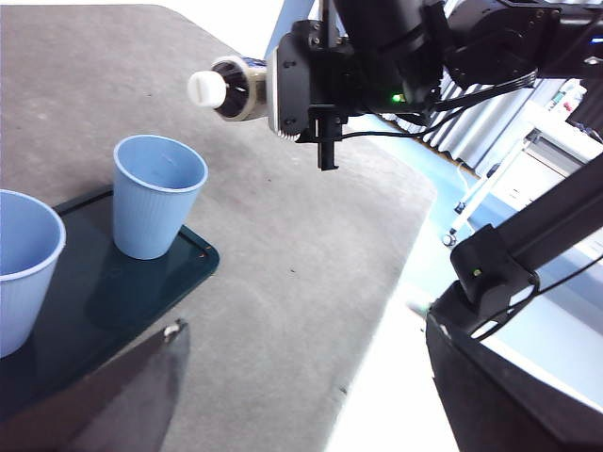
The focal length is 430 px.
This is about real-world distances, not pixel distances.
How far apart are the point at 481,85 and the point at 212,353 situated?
1.089 ft

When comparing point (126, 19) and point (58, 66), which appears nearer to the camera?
point (58, 66)

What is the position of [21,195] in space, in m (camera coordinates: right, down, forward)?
(-0.205, -0.022, 0.306)

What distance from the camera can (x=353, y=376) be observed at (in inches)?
18.15

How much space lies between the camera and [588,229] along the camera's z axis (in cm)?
45.5

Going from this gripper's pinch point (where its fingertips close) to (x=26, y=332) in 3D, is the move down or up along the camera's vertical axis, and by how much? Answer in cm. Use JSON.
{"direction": "down", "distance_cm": 5.1}

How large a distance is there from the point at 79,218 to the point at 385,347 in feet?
1.22

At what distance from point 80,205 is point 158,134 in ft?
0.68

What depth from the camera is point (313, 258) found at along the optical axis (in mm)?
579

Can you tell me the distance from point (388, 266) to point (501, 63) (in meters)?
0.37

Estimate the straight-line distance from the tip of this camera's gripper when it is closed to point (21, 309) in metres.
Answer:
0.26

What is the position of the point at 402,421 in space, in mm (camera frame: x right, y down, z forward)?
(97, 202, 444)

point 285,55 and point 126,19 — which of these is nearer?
point 285,55

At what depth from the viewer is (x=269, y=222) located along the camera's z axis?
59.6 cm

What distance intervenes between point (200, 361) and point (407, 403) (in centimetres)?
22.8

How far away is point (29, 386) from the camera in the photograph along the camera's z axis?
317 mm

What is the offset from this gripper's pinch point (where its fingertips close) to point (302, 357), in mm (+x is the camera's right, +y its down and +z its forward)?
(-7, 108, 327)

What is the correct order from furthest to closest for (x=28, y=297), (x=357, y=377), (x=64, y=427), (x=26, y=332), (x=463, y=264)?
1. (x=463, y=264)
2. (x=357, y=377)
3. (x=26, y=332)
4. (x=28, y=297)
5. (x=64, y=427)

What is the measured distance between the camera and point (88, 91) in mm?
635

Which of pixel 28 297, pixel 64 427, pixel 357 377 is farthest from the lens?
pixel 357 377

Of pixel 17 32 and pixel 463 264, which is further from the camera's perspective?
pixel 17 32

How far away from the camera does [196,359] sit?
1.303ft

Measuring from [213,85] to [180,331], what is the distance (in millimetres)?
278

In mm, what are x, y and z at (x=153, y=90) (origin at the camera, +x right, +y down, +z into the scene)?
(-259, -227, 717)

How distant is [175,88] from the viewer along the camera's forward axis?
29.83 inches

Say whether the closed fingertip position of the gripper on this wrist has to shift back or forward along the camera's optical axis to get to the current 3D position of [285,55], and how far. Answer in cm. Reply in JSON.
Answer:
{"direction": "forward", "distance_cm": 20.2}

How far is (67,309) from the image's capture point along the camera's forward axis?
0.37 meters
